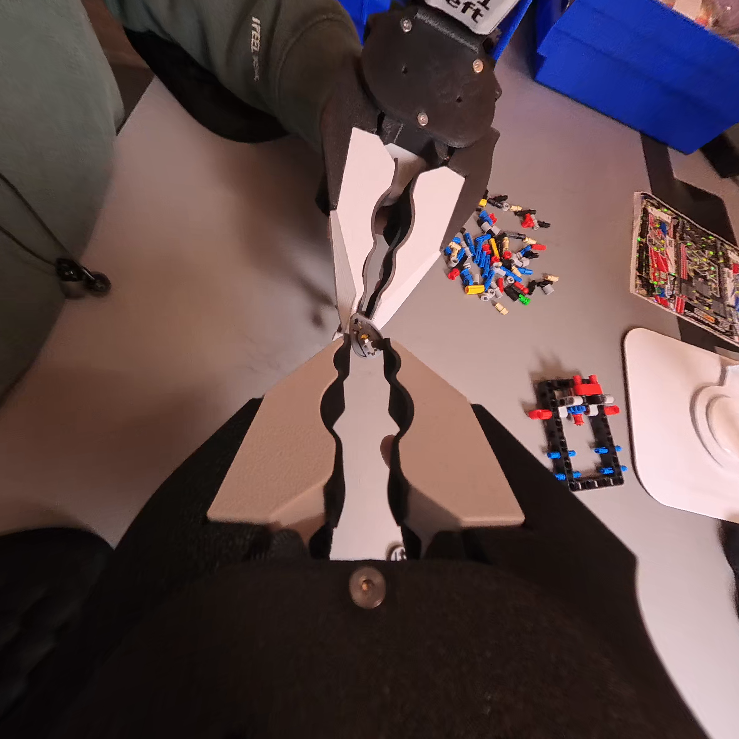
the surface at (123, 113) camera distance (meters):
0.25
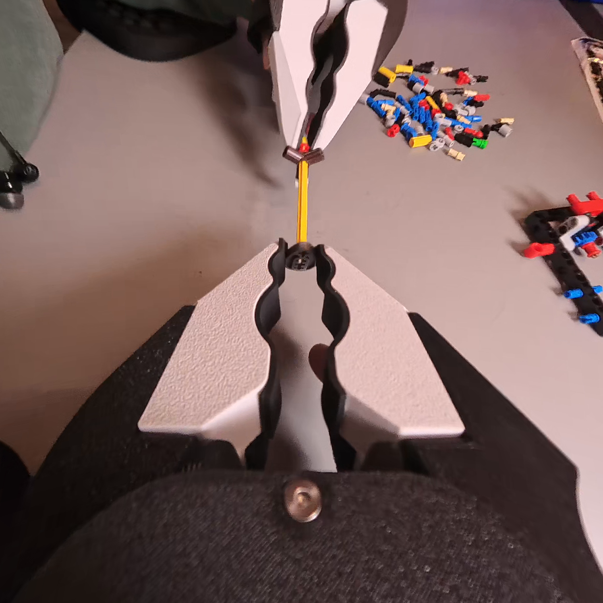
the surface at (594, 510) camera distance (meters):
0.15
